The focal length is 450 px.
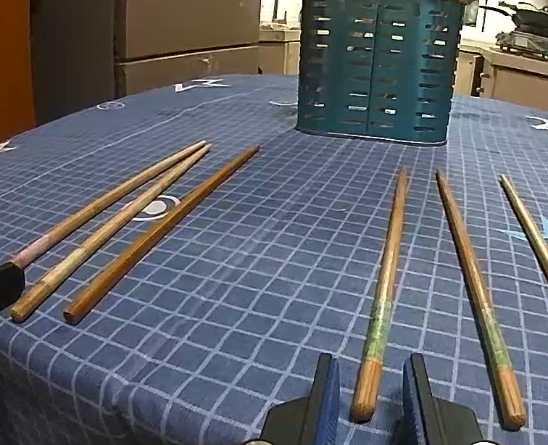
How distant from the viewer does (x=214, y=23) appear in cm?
110.8

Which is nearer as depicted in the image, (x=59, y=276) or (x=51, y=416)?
(x=51, y=416)

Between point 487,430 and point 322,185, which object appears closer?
point 487,430

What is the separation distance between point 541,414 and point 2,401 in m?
0.210

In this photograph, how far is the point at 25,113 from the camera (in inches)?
36.65

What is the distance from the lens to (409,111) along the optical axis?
1.250ft

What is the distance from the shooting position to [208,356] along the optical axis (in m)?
0.143

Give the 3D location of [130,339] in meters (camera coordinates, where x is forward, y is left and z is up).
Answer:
(0.151, 0.053, -0.040)

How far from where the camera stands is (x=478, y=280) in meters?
0.173

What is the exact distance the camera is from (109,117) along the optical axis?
1.698 feet

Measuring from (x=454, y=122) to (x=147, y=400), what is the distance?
1.587 feet

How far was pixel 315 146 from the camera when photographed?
1.240 feet

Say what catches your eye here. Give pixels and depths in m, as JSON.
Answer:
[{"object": "green-banded chopstick", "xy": [388, 280], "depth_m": 0.176}]

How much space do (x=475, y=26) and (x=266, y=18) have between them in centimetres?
168.5

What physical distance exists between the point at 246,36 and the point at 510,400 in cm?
130.5

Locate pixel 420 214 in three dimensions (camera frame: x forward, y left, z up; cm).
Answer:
(24.6, -8.4, 0.5)

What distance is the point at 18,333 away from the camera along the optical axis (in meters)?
0.153

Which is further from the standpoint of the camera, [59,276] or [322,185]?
[322,185]
